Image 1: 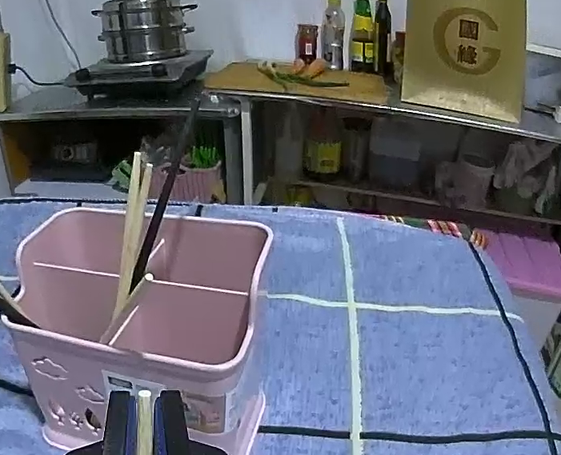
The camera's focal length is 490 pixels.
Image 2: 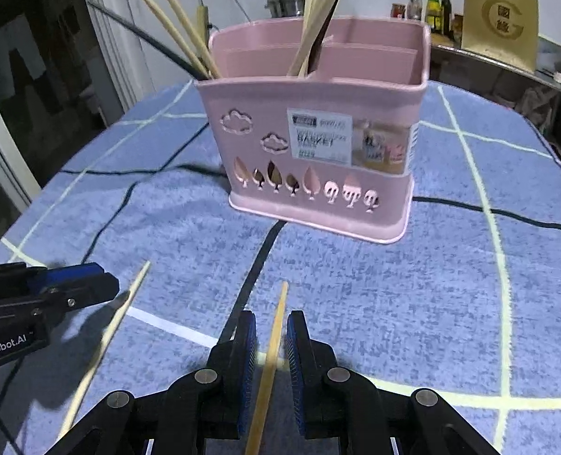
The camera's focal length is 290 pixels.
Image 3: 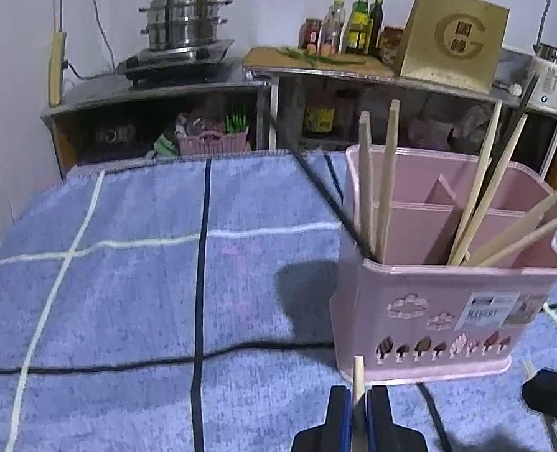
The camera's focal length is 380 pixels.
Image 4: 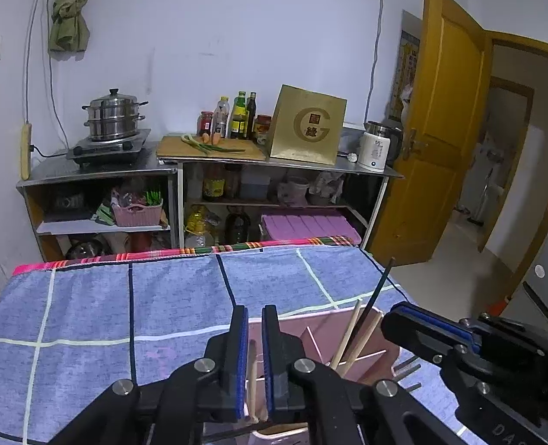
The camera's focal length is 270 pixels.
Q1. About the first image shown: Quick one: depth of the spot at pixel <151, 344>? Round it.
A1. I'd say 29 centimetres.

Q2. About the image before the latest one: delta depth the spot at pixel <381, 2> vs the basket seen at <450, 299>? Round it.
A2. It's 106 centimetres deeper.

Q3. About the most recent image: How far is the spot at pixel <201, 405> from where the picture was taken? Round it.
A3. 6 centimetres, roughly.

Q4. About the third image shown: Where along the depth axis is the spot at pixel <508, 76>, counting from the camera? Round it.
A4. 121 centimetres.

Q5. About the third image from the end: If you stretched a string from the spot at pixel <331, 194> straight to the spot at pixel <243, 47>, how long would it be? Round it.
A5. Approximately 14 centimetres.

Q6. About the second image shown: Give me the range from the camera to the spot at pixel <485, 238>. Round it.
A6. Its depth is about 18 centimetres.

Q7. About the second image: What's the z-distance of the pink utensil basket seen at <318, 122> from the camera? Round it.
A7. Around 15 centimetres.

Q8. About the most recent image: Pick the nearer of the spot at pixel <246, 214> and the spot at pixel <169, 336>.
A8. The spot at pixel <169, 336>, I think.

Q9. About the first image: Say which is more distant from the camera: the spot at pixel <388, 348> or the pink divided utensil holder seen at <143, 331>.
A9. The spot at pixel <388, 348>, by depth.

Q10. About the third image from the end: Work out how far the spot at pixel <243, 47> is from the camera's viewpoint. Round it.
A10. Somewhere near 20 centimetres.

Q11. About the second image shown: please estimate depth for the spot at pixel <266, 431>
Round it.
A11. 11 centimetres.

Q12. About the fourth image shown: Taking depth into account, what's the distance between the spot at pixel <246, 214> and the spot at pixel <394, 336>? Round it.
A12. It comes to 148 centimetres.

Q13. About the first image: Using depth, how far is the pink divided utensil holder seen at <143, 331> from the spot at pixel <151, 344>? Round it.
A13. Estimated: 1 centimetre.

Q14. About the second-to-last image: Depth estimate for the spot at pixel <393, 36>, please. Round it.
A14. It's 132 centimetres away.

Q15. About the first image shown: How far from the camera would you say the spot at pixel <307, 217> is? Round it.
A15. The camera is 59 centimetres from the spot at pixel <307, 217>.

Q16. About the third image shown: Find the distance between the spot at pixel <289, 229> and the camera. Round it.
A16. That's 41 centimetres.

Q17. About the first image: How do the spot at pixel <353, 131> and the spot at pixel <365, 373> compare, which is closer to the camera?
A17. That's the spot at pixel <365, 373>.

